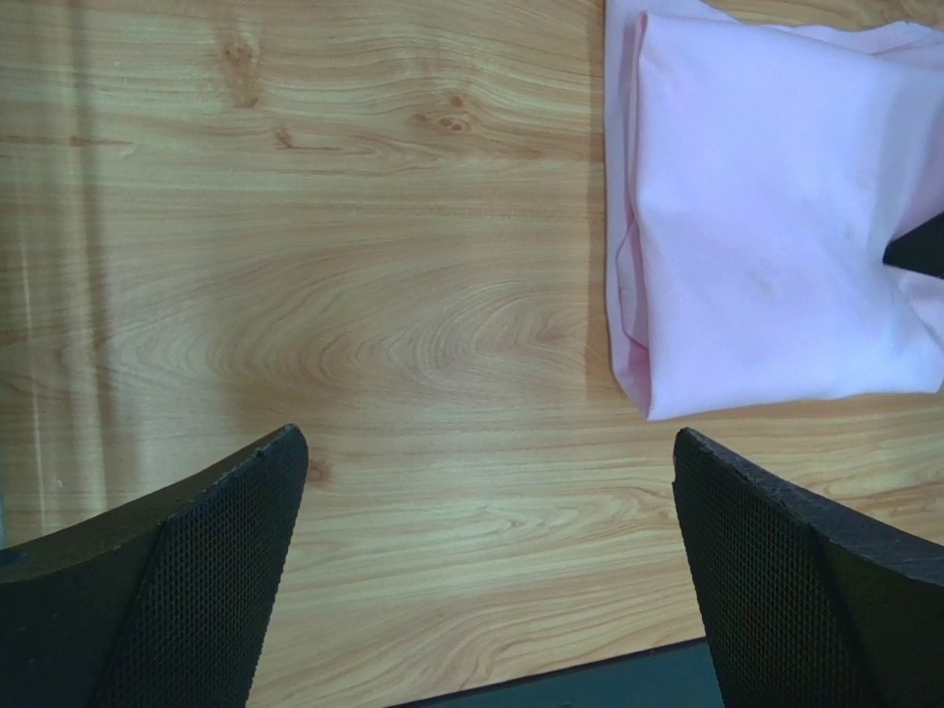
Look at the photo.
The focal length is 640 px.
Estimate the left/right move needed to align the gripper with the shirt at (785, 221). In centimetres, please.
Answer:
15.3 to the right
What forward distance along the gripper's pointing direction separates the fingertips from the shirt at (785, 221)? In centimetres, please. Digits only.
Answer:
19.0
